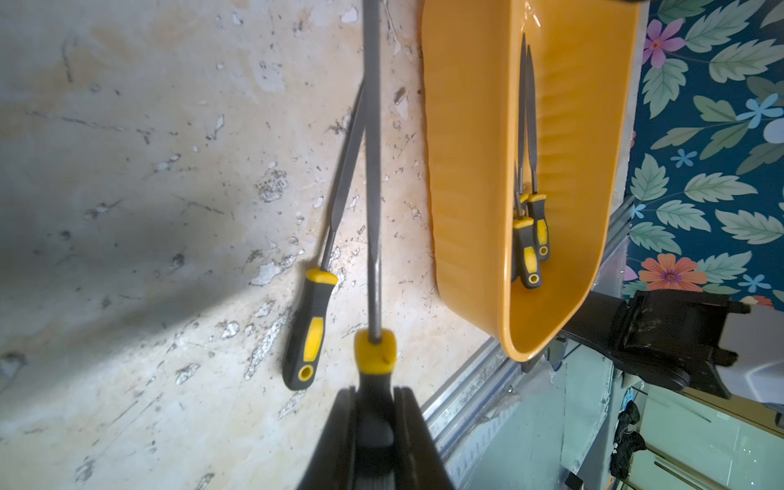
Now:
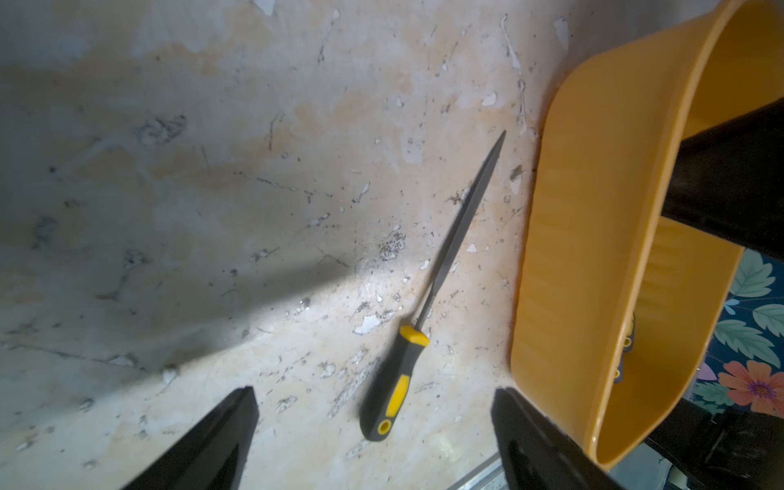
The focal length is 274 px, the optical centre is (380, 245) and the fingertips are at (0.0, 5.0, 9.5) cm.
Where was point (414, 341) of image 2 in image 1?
[320, 281]
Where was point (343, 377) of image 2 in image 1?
[252, 333]
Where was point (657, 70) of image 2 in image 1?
out of view
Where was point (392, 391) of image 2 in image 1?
[306, 336]
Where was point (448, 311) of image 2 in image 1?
[359, 248]
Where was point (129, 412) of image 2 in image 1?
out of view
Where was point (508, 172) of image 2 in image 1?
[391, 95]
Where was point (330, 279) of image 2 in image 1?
[204, 229]
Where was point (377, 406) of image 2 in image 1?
[294, 354]
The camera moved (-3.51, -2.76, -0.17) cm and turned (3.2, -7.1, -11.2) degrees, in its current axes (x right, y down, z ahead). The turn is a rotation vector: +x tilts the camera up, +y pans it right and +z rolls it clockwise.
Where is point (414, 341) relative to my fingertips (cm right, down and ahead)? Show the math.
Match in image 1: (320, 281)
Lens distortion: small
Corrected for the turn = (320, 281) rotated by (-3.2, 7.1, 11.2) degrees = (347, 287)
Parallax in x = 347 − 414 = -67 px
Pixels from centre = 347 − 380 = -33 px
Depth = (focal length × move right − pixels from centre × move ahead) / parallax = (274 × (-3.51) − (-33) × (-0.17)) / (-67) = (-961.74 − 5.61) / (-67) = -967.35 / (-67) = 14.4 cm
Right of the camera ≈ 1.8 cm
Down from the camera ≈ 4.7 cm
Offset = (right, down, depth) − fingertips = (1.8, 4.7, 14.4) − (0.0, 5.0, 9.5) = (1.8, -0.3, 4.9) cm
Would the fingertips close on that exact spot? no
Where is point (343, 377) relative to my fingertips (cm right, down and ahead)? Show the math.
Match in image 1: (252, 333)
Lens distortion: small
Corrected for the turn = (252, 333) rotated by (-3.2, 7.1, 11.2) degrees = (274, 322)
Parallax in x = 274 − 343 = -69 px
Pixels from centre = 274 − 380 = -106 px
Depth = (focal length × move right − pixels from centre × move ahead) / parallax = (274 × (-3.51) − (-106) × (-0.17)) / (-69) = (-961.74 − 18.02) / (-69) = -979.76 / (-69) = 14.2 cm
Right of the camera ≈ -1.9 cm
Down from the camera ≈ 6.4 cm
Offset = (right, down, depth) − fingertips = (-1.9, 6.4, 14.2) − (0.0, 5.0, 9.5) = (-1.9, 1.4, 4.7) cm
Would the fingertips close on that exact spot? no
